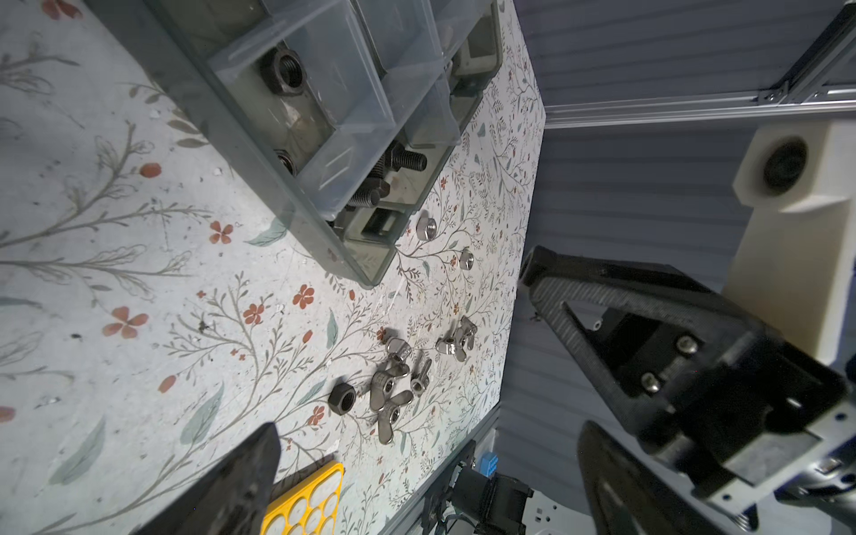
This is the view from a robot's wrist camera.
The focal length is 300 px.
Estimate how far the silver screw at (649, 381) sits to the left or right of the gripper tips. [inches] Right: 4.0 in.
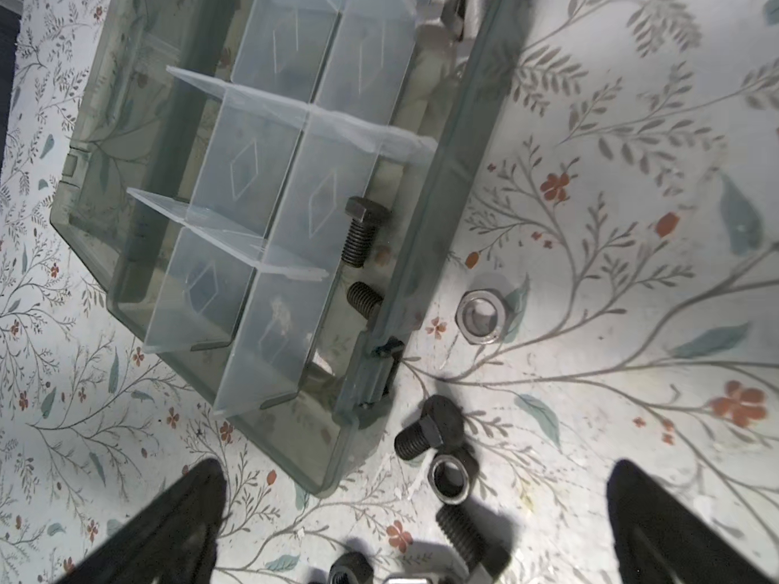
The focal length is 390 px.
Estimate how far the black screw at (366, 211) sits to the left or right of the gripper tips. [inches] Left: 0.9 in.
